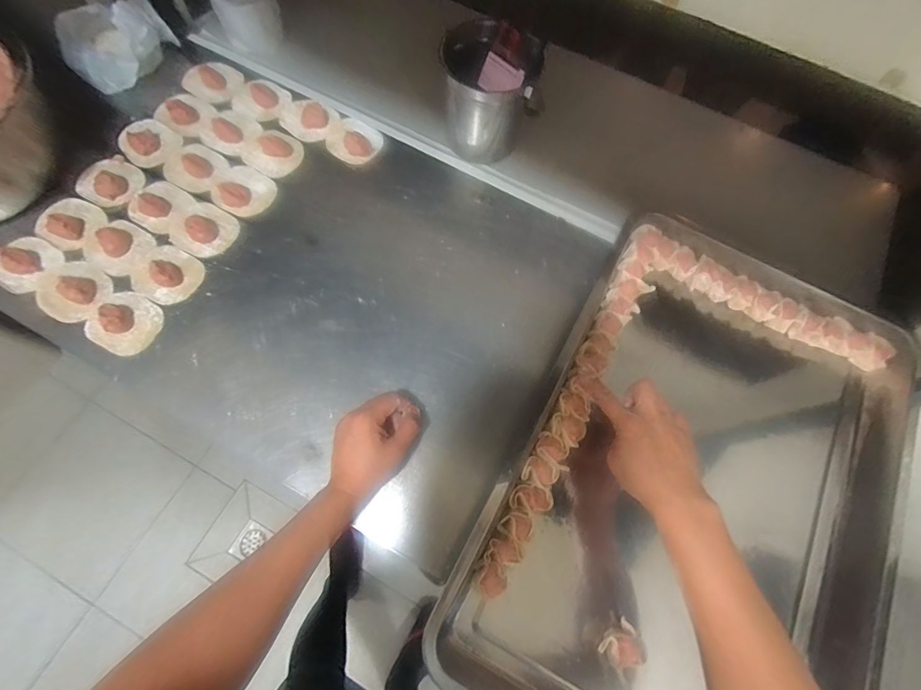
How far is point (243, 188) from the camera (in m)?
0.571
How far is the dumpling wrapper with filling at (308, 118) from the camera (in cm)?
63.5
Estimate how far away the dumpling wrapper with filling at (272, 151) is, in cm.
61.5
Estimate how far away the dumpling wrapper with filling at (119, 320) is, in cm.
50.8
